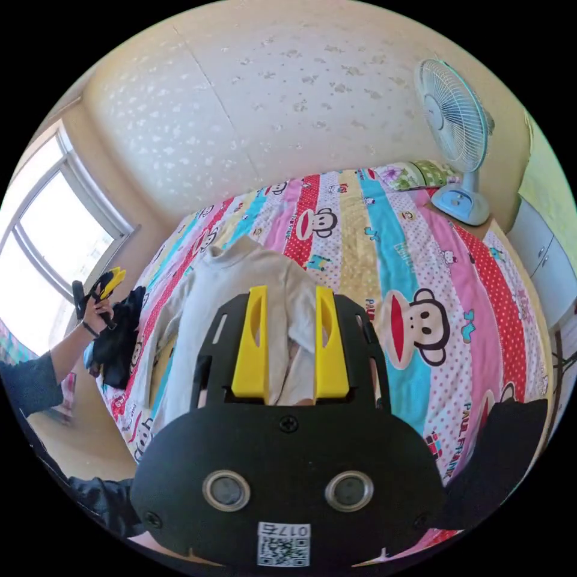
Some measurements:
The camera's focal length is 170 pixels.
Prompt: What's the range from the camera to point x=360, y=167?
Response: I'd say 735 millimeters.

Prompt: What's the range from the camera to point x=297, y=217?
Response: I'd say 648 millimeters.

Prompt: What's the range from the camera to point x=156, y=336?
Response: I'd say 497 millimeters.

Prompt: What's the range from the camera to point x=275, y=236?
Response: I'd say 641 millimeters.

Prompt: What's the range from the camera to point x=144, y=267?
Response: I'd say 1250 millimeters.

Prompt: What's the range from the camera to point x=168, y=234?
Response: I'd say 1459 millimeters.

